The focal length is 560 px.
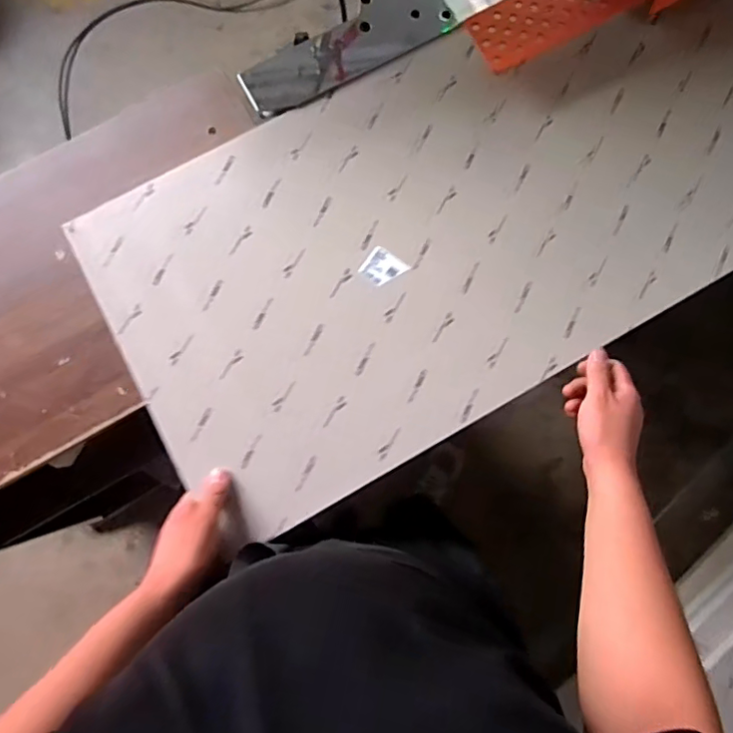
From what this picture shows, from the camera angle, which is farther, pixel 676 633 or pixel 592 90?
pixel 592 90

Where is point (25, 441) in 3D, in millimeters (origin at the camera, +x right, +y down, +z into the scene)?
(-398, 83, 721)

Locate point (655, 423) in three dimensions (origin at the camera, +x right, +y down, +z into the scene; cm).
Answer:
(77.3, 14.9, 144.6)

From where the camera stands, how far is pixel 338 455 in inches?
26.04

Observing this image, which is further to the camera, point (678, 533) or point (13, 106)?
point (13, 106)

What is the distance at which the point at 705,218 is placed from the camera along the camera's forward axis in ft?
2.10

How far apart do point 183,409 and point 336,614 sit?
0.39 meters

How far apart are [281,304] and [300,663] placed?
1.419 ft

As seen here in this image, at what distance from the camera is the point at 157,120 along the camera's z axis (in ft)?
2.43

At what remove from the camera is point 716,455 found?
4.468ft

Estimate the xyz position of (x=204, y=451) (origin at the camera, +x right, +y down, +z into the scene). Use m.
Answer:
(-0.179, 0.092, 0.673)

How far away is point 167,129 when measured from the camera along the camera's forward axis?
0.73m

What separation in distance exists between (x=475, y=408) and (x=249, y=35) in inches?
63.78

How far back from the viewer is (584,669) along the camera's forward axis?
0.48 metres

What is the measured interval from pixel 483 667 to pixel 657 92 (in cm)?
69.4

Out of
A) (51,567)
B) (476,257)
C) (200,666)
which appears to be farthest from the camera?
(51,567)

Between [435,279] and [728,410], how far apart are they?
3.652 feet

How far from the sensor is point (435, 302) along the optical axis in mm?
658

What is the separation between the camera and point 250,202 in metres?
0.69

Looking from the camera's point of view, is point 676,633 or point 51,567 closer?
point 676,633

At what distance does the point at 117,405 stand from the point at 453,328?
410mm

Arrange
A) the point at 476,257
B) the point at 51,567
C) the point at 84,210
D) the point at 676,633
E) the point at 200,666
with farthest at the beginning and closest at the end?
the point at 51,567 > the point at 84,210 > the point at 476,257 > the point at 676,633 > the point at 200,666

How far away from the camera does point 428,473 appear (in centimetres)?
143.6
